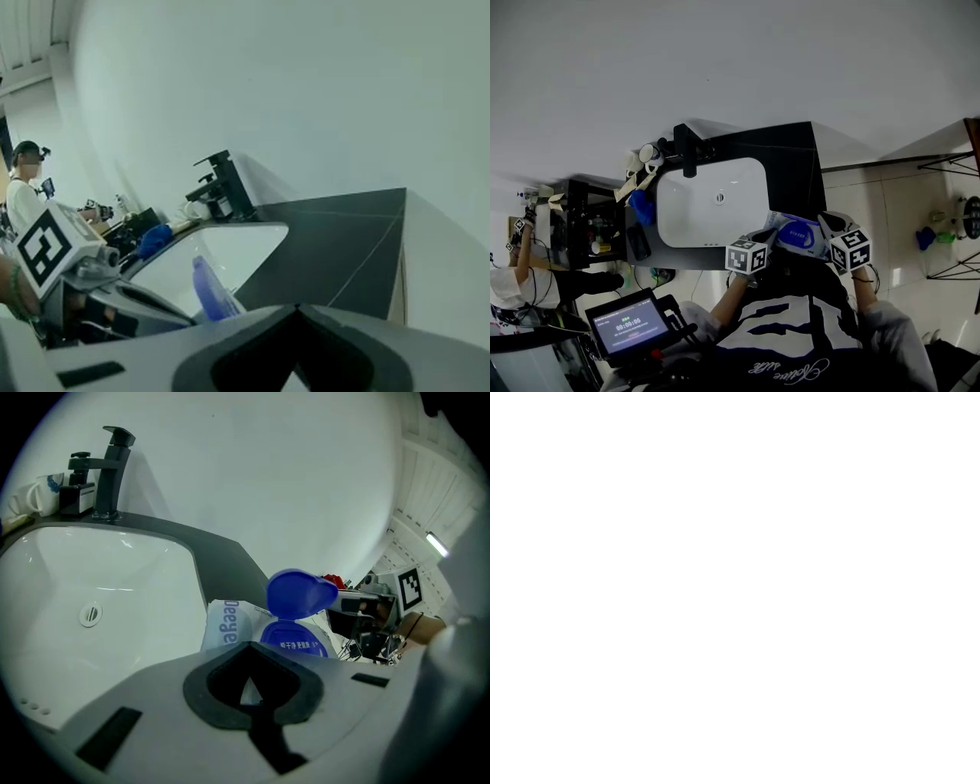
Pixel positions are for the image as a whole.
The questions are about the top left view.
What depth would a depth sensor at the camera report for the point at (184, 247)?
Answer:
I'd say 65.0 cm.
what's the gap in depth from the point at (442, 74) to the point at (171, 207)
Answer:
That's about 77.5 cm.
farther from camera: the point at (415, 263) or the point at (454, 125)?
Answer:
the point at (415, 263)
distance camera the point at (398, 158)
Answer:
Looks like 27.1 cm.
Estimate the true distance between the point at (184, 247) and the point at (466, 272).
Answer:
77.9 cm
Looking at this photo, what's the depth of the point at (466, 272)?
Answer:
The point at (466, 272) sits about 22.6 cm away.
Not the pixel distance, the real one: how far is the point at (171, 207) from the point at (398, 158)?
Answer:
I'd say 91.9 cm.
